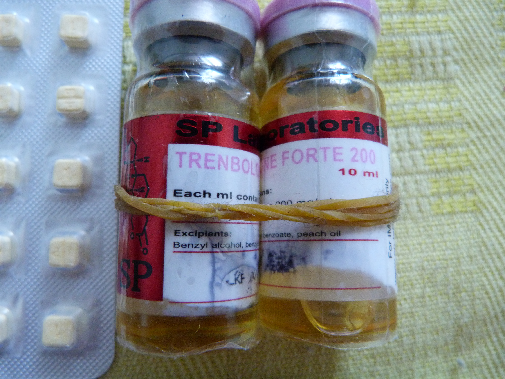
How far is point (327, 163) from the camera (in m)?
0.054
